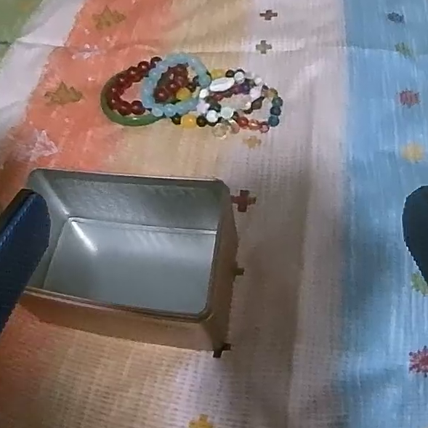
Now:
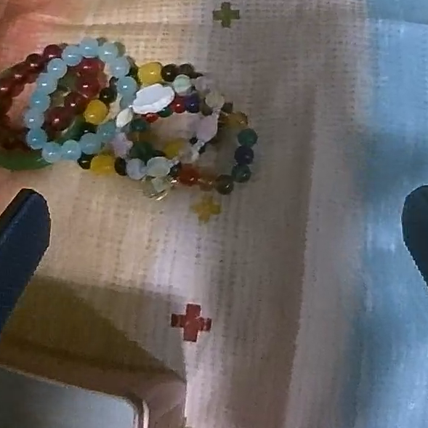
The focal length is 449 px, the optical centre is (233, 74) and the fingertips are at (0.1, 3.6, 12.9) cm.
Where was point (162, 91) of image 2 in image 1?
[227, 80]
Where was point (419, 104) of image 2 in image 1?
[378, 89]
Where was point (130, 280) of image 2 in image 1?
[204, 180]
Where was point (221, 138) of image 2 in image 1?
[262, 102]
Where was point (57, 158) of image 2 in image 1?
[160, 113]
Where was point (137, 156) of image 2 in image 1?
[213, 110]
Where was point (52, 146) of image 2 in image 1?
[158, 106]
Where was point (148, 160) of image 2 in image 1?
[220, 111]
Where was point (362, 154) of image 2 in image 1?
[344, 113]
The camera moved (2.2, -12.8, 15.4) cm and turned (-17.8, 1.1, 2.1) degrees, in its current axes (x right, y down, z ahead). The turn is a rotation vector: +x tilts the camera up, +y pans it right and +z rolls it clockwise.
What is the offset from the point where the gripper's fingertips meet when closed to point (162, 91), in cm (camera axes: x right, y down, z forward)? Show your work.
In image 1: (227, 80)
Lens distortion: small
Without the rotation = (227, 80) rotated by (17.8, -1.1, -2.1) degrees = (215, -63)
Shift in y = -63 − 91 = -154 px
Pixels from centre = -63 − 74 = -137 px
Depth = (focal length × move down − pixels from centre × move ahead) ÷ shift = (449 × (-12.8) − (-137) × 15.4) ÷ (-154) = (-5747.2 − (-2109.8)) ÷ (-154) = -3637.4 ÷ (-154) = 23.6 cm
Right of the camera = (x − centre x) × depth ÷ focal length = (162 − 233) × 23.6 ÷ 449 = -3.7 cm
Down from the camera = (y − centre y) × depth ÷ focal length = (91 − 74) × 23.6 ÷ 449 = 0.9 cm
Offset = (right, down, depth) − fingertips = (-3.7, 0.9, 23.6) − (0.1, 3.6, 12.9) = (-3.8, -2.7, 10.7) cm
Would the fingertips close on that exact spot? no
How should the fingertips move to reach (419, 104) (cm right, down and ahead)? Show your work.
In image 1: (378, 89)
Lens distortion: significant, but it mostly cancels in the depth
Without the rotation = (378, 89) rotated by (17.8, -1.1, -2.1) degrees = (372, -59)
Shift in y = -59 − 104 = -163 px
Pixels from centre = -59 − 74 = -133 px
Depth = (focal length × move down − pixels from centre × move ahead) ÷ shift = (449 × (-12.8) − (-133) × 15.4) ÷ (-163) = (-5747.2 − (-2048.2)) ÷ (-163) = -3699 ÷ (-163) = 22.7 cm
Right of the camera ≈ 10.0 cm
Down from the camera ≈ 1.6 cm
Offset = (right, down, depth) − fingertips = (10.0, 1.6, 22.7) − (0.1, 3.6, 12.9) = (9.9, -2.0, 9.8) cm
Would the fingertips close on that exact spot? no
